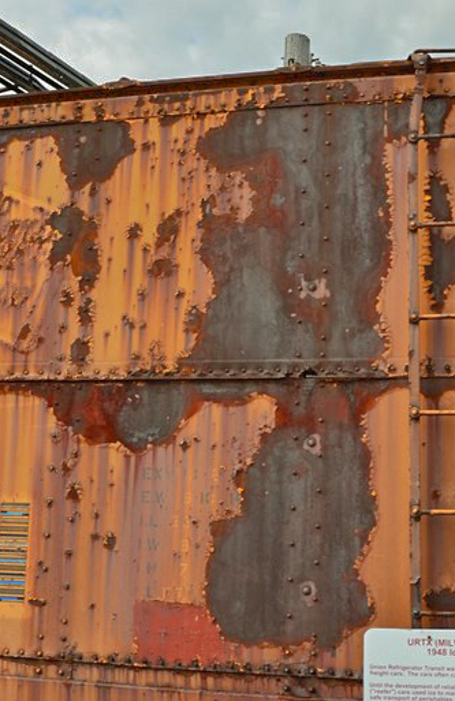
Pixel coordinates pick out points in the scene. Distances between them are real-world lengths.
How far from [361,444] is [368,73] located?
2092 millimetres

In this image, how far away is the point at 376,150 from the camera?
5.03 m

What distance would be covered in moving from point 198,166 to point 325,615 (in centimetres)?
262

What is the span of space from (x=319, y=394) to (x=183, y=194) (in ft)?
4.71

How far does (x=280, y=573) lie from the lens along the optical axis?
470 centimetres

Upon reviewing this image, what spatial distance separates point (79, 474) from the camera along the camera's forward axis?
204 inches

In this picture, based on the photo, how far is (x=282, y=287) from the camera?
5034 mm

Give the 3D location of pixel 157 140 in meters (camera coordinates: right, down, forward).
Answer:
(-0.41, -1.24, 5.45)

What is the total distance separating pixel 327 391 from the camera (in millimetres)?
4830

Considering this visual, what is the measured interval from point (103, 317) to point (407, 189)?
1.87 m

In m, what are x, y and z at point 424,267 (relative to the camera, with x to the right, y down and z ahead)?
(1.04, -0.44, 4.80)

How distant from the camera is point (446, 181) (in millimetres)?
4896

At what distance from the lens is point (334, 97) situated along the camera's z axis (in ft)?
16.9

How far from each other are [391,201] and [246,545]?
2.01m

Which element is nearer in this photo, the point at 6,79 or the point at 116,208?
the point at 116,208

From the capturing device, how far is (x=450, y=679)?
4.14 m

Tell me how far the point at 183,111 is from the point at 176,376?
5.19 ft

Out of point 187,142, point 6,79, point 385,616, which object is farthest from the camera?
point 6,79

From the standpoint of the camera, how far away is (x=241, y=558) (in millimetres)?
4788

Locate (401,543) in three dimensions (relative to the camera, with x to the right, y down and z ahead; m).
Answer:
(0.88, 0.98, 4.55)

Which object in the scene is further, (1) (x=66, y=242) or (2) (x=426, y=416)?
(1) (x=66, y=242)

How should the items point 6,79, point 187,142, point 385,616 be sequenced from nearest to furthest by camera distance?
point 385,616 → point 187,142 → point 6,79

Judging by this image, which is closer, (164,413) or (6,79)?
(164,413)
